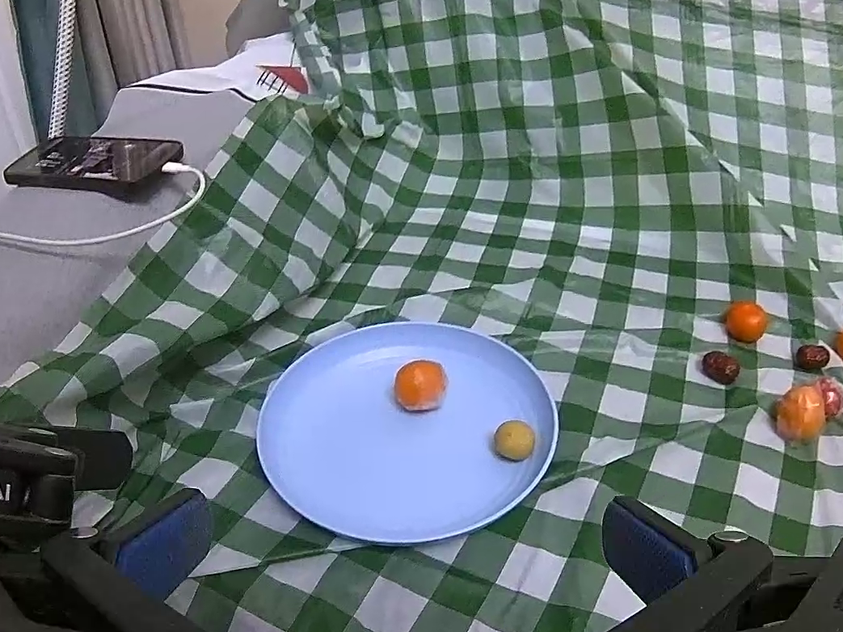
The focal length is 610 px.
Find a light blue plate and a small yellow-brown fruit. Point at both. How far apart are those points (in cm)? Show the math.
Light blue plate: at (333, 478), depth ~ 38.4 cm
Small yellow-brown fruit: at (515, 439), depth ~ 37.8 cm
Gap across the image ~ 11.9 cm
Depth gap = 38.4 - 37.8 = 0.6 cm
Straight-line distance = sqrt(gap across the image**2 + depth gap**2) = sqrt(11.9**2 + 0.6**2) = 11.9 cm
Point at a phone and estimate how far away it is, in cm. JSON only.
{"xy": [99, 160], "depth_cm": 42.5}
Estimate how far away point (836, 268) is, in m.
0.489
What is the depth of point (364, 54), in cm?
68.5
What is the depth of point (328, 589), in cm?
31.9
